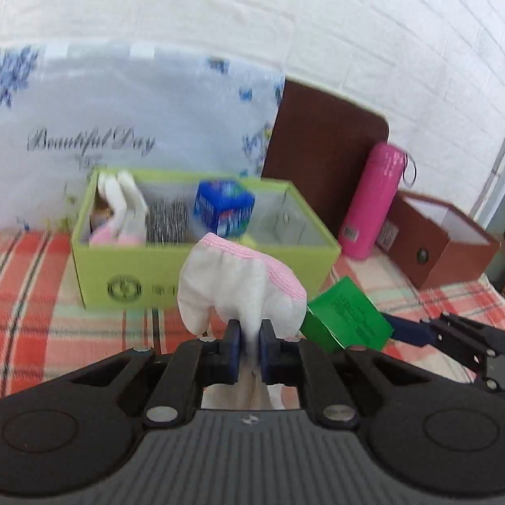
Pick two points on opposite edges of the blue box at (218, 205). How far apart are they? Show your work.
Real span ~ 7.1 cm
Edge pixels: (195, 198), (251, 216)
Span in the image = sqrt((251 - 195)**2 + (216 - 198)**2) = 59 px
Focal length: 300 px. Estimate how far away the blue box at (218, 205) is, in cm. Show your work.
Distance from the camera = focal length * real span / span in the image = 300 * 7.1 / 59 = 36.1 cm
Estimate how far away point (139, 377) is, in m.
0.078
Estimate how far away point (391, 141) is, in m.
0.482
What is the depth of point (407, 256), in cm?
48.2
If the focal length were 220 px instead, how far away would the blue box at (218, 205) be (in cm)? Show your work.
Distance from the camera = focal length * real span / span in the image = 220 * 7.1 / 59 = 26.5 cm
